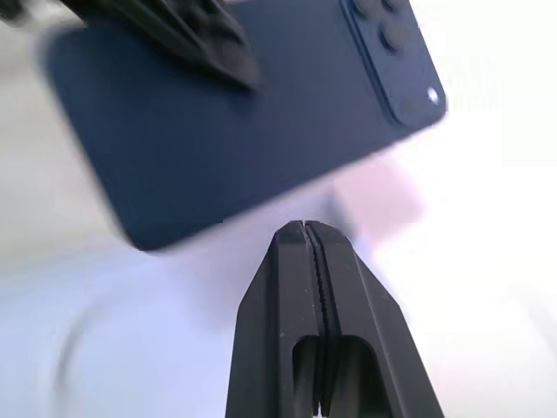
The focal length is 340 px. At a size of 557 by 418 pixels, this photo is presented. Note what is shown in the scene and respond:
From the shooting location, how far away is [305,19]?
0.427 ft

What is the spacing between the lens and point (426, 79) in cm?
14.7

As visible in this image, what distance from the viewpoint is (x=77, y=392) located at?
149mm

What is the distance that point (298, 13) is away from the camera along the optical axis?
0.424 feet

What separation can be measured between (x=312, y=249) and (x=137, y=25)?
0.294ft

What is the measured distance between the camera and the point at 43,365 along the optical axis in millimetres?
151

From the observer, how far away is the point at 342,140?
135 mm

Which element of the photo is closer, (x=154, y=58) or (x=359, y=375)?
(x=359, y=375)

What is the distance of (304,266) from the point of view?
0.236 ft

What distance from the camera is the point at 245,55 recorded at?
0.386 feet

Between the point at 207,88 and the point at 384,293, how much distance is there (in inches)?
3.51

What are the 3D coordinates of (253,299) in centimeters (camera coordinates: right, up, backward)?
(-0.4, -1.8, -6.9)

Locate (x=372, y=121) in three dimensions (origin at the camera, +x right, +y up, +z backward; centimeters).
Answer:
(4.0, 3.5, -13.9)

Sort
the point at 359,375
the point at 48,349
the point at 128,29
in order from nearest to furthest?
the point at 359,375, the point at 128,29, the point at 48,349

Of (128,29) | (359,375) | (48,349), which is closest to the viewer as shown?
(359,375)

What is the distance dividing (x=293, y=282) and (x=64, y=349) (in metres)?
0.141

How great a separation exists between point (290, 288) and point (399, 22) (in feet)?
0.426

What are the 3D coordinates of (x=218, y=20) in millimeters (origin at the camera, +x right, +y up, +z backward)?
(-18, 63, -113)

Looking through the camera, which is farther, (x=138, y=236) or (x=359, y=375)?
(x=138, y=236)

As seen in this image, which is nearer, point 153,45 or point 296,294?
point 296,294

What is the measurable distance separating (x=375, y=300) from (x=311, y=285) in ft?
0.043

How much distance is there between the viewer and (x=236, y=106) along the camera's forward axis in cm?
12.2

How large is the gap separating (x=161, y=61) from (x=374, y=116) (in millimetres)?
83
